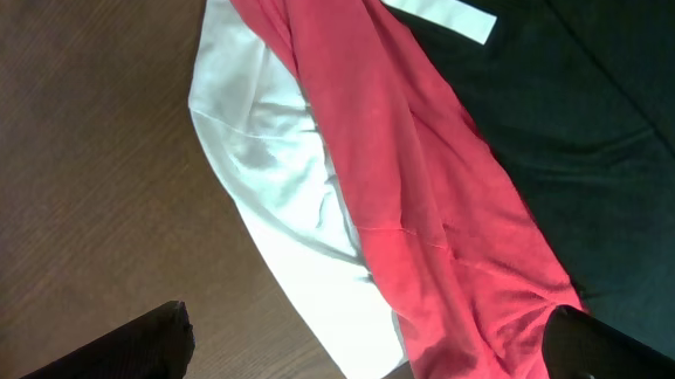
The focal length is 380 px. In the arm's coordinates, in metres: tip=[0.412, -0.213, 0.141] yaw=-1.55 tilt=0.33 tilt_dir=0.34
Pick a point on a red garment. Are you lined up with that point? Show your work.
Red garment: at (470, 277)
Where the gripper would land: (391, 218)
Gap right in the picture ~ 0.047 m
Gap up in the picture ~ -0.036 m
Picture right, in the arm's axes = (cos(yaw), sin(yaw)) = (cos(-1.55), sin(-1.55)) = (0.021, -1.000)
Picture up, in the arm's axes = (-sin(yaw), cos(yaw)) = (1.000, 0.021)
Move = gap right * picture right + gap up * picture up = 0.047 * (0.021, -1.000) + (-0.036) * (1.000, 0.021) = (-0.035, -0.048) m
New position = tip + move = (0.412, -0.213) + (-0.035, -0.048) = (0.377, -0.261) m
Distance to move = sqrt((-0.035)**2 + (-0.048)**2) = 0.059 m
Lined up (within 0.02 m)? 0.059 >= 0.02, so no
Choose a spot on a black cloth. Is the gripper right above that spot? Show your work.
Black cloth: at (598, 87)
Where the gripper would land: (391, 218)
Gap right in the picture ~ 0.108 m
Gap up in the picture ~ 0.074 m
Picture right, in the arm's axes = (cos(yaw), sin(yaw)) = (cos(-1.55), sin(-1.55)) = (0.021, -1.000)
Picture up, in the arm's axes = (-sin(yaw), cos(yaw)) = (1.000, 0.021)
Move = gap right * picture right + gap up * picture up = 0.108 * (0.021, -1.000) + 0.074 * (1.000, 0.021) = (0.076, -0.106) m
New position = tip + move = (0.412, -0.213) + (0.076, -0.106) = (0.488, -0.319) m
Distance to move = sqrt(0.076**2 + (-0.106)**2) = 0.130 m
Lined up (within 0.02 m)? 0.130 >= 0.02, so no
